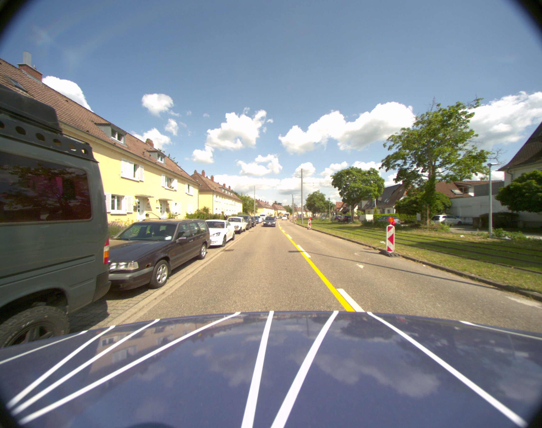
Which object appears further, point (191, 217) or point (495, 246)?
point (191, 217)

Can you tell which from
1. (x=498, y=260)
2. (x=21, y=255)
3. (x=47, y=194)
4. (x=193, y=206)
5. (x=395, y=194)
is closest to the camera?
(x=21, y=255)

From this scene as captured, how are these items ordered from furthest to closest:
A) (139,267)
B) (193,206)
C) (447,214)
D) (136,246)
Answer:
(447,214)
(193,206)
(136,246)
(139,267)

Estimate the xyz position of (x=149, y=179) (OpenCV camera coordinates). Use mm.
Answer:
(-11452, -3442, 17836)

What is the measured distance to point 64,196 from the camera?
93.5 inches

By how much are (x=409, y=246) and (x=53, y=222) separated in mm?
15191

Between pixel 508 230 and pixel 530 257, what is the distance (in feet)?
59.5

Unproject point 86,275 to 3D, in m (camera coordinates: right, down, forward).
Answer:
(-2.25, 0.71, 2.30)

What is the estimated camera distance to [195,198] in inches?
1133

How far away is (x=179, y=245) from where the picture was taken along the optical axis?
192 inches

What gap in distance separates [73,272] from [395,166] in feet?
81.6

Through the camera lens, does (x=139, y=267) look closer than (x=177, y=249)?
Yes

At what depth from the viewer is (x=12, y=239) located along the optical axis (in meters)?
1.71

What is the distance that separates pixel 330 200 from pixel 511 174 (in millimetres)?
32685

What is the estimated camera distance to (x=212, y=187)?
38701 mm

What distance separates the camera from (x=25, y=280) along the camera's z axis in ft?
5.67

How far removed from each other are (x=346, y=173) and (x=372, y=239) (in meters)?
20.3

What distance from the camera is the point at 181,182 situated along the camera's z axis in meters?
24.2

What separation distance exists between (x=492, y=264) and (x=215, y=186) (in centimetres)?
4294

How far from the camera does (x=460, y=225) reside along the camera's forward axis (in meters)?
26.2

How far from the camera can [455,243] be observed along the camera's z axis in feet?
43.3

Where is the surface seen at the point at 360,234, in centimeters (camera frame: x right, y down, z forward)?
(991, 202, 2140)

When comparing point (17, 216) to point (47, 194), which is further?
point (47, 194)
